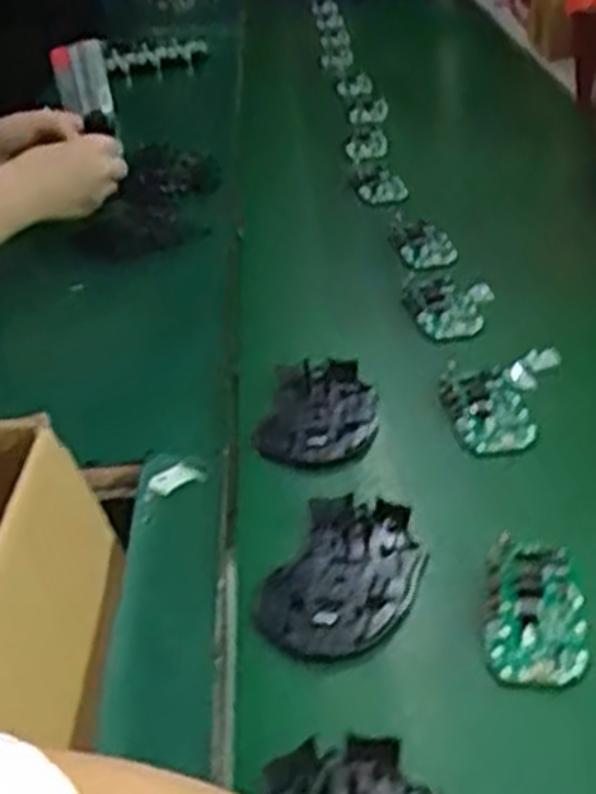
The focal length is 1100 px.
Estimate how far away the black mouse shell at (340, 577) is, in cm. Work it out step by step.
Edge pixels: (390, 501), (298, 658)
True span ≈ 9.3 cm
Apparent span = √((390 - 298)² + (658 - 501)²) = 182 px
Distance = focal length · true span / apparent span = 1100 · 9.3 / 182 = 56.2 cm
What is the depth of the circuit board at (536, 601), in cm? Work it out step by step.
Edge pixels: (536, 544), (536, 688)
True span ≈ 6.9 cm
Apparent span = 688 - 544 = 144 px
Distance = focal length · true span / apparent span = 1100 · 6.9 / 144 = 52.7 cm
